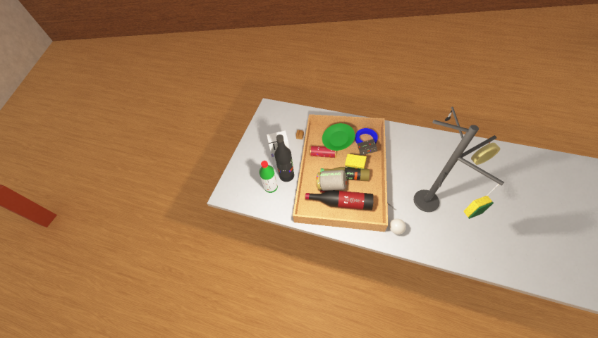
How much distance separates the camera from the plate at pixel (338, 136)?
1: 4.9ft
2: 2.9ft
1
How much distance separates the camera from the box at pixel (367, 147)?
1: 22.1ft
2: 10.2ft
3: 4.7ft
3
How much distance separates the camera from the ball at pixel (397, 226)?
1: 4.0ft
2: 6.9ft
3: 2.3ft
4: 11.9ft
1
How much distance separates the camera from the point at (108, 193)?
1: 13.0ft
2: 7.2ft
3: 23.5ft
2
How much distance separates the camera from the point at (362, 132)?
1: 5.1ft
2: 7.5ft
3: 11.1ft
1
